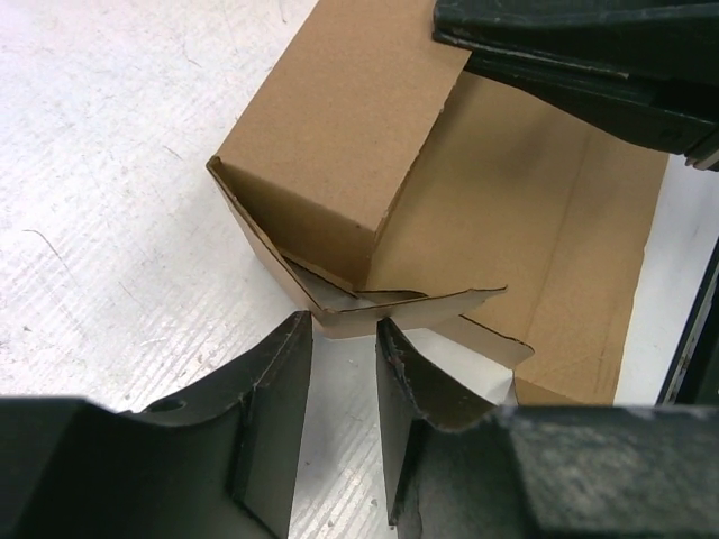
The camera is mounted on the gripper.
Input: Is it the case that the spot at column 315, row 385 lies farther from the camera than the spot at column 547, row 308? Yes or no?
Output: No.
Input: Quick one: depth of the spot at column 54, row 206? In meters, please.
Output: 0.194 m.
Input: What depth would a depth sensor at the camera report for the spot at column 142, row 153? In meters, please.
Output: 0.209 m.
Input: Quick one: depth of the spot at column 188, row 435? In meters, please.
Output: 0.046 m.
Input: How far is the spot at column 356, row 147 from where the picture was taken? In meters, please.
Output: 0.121 m.
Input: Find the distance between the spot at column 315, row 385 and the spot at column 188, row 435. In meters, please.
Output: 0.157 m.
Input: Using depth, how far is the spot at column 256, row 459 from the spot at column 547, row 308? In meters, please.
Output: 0.199 m.
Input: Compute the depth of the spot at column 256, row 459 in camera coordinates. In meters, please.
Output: 0.074 m.
